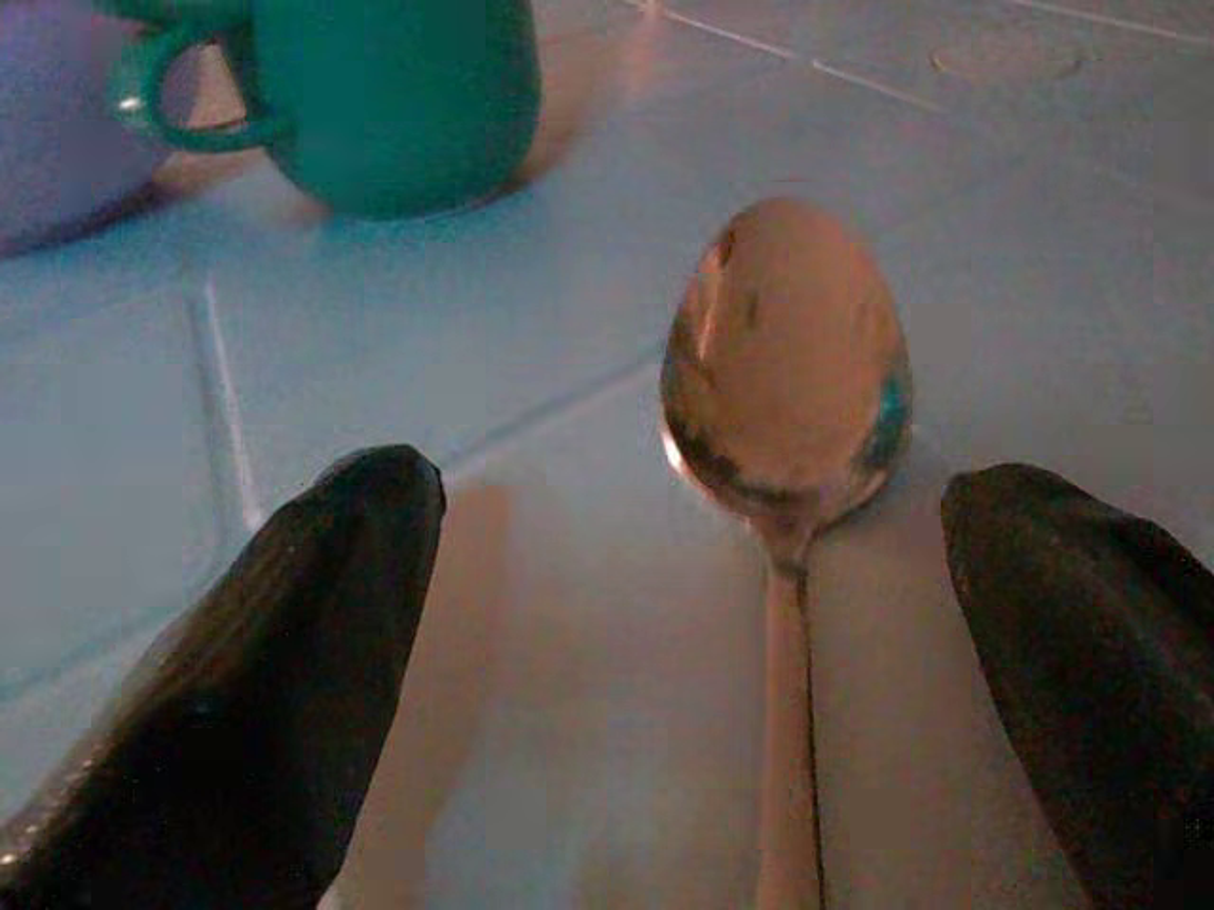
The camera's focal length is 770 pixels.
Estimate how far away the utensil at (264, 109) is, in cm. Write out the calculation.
Physical size ≈ 9.5 cm
Edges: (114, 109), (537, 109)
Size in pixels = 537 - 114 = 423 px
Distance from the camera = focal length · physical size / size in pixels = 770 · 9.5 / 423 = 17.3 cm
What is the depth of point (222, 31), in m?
0.156
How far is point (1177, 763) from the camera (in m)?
0.060
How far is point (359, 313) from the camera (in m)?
0.159
